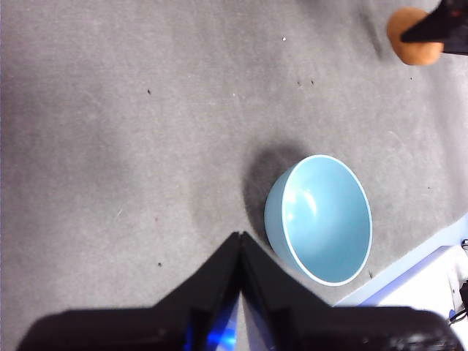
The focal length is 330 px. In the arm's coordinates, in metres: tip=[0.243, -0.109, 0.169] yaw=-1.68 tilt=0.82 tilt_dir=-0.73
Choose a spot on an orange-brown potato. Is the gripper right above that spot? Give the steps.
Orange-brown potato: pixel (412, 53)
Where the gripper would land: (130, 264)
Offset right in the picture: about 0.319 m
Offset up in the picture: about 0.267 m
Picture right, in the arm's axes = (cos(yaw), sin(yaw)) = (cos(-1.68), sin(-1.68)) = (-0.109, -0.994)
Picture up, in the arm's axes = (-sin(yaw), cos(yaw)) = (0.994, -0.109)
Move = offset right * picture right + offset up * picture up = 0.319 * (-0.109, -0.994) + 0.267 * (0.994, -0.109) = (0.231, -0.346) m
New position = tip + move = (0.243, -0.109) + (0.231, -0.346) = (0.474, -0.455) m
Length of the move = sqrt(0.231^2 + (-0.346)^2) = 0.416 m
Lined up (within 0.02 m)? 0.416 >= 0.02, so no
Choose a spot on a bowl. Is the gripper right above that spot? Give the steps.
Bowl: pixel (317, 210)
Where the gripper would land: (130, 264)
Offset right in the picture: about 0.195 m
Offset up in the picture: about 0.060 m
Picture right, in the arm's axes = (cos(yaw), sin(yaw)) = (cos(-1.68), sin(-1.68)) = (-0.109, -0.994)
Picture up, in the arm's axes = (-sin(yaw), cos(yaw)) = (0.994, -0.109)
Move = offset right * picture right + offset up * picture up = 0.195 * (-0.109, -0.994) + 0.060 * (0.994, -0.109) = (0.038, -0.200) m
New position = tip + move = (0.243, -0.109) + (0.038, -0.200) = (0.281, -0.309) m
Length of the move = sqrt(0.038^2 + (-0.200)^2) = 0.204 m
Lined up (within 0.02 m)? 0.204 >= 0.02, so no
